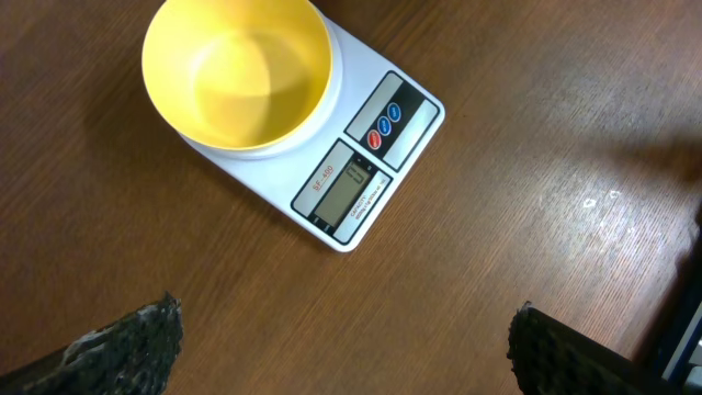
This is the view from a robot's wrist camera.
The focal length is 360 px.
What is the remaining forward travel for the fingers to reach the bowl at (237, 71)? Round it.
0.21 m

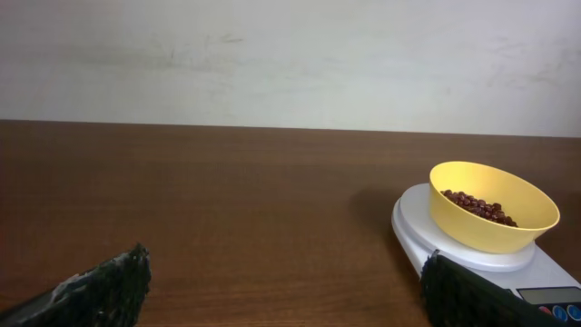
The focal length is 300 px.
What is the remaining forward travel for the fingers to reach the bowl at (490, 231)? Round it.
0.14 m

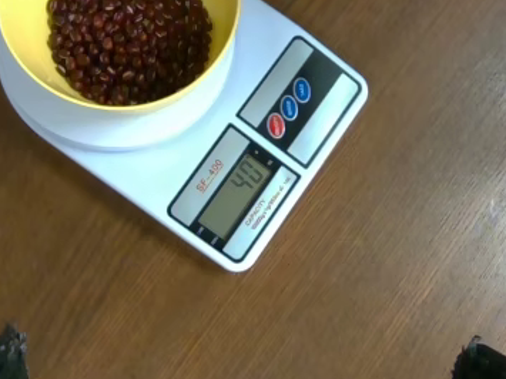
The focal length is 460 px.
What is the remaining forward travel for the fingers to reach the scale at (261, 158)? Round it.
0.20 m

